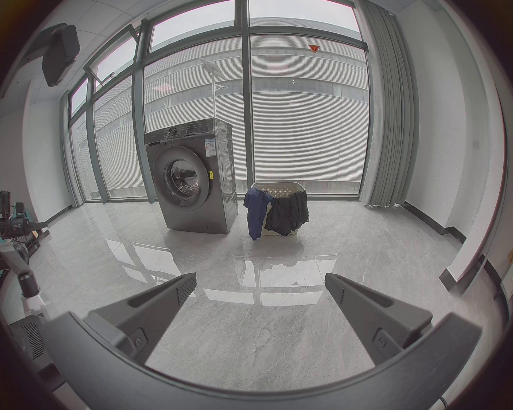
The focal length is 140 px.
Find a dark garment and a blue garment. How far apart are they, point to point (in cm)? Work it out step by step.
Dark garment: at (287, 214), depth: about 91.5 cm
Blue garment: at (257, 200), depth: about 87.7 cm
Offset across the image: about 22.1 cm
Depth offset = 91.5 - 87.7 = 3.8 cm
Straight-line distance = sqrt(offset across the image^2 + depth offset^2) = sqrt(22.1^2 + 3.8^2) = 22.4 cm
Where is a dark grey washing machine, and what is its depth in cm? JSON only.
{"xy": [189, 156], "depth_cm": 79.5}
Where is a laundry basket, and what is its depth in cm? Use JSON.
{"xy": [276, 190], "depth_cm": 114.4}
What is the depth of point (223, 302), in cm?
57.6
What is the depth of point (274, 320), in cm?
48.9
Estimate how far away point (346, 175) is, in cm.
157.2
